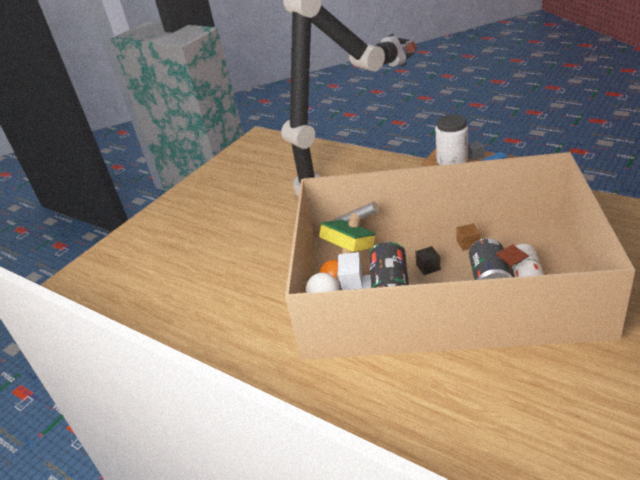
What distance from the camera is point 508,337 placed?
1.141 m

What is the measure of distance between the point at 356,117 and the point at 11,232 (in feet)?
6.869

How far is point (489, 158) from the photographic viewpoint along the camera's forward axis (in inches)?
58.14

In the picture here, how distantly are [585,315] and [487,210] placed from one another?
41.0 centimetres

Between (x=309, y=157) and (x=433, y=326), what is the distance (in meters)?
0.660

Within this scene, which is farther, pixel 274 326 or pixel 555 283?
pixel 274 326

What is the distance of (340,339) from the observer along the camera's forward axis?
1167 millimetres

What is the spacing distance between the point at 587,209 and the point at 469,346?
1.240 ft

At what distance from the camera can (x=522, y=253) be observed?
4.073 ft

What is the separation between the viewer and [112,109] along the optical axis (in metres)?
4.205

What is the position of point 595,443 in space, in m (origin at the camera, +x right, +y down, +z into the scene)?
(0.439, 0.324, 0.976)

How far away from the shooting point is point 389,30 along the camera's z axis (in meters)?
4.532

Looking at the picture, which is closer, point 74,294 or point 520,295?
point 520,295

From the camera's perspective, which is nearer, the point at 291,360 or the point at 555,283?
the point at 555,283

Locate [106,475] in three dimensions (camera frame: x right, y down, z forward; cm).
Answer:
(-64.3, 70.9, 184.4)

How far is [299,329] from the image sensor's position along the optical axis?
115.6 cm

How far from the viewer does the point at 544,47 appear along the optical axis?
167.05 inches

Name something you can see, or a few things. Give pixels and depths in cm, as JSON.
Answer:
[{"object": "can", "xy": [488, 260], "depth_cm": 124.4}, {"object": "block", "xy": [428, 260], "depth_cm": 132.4}]
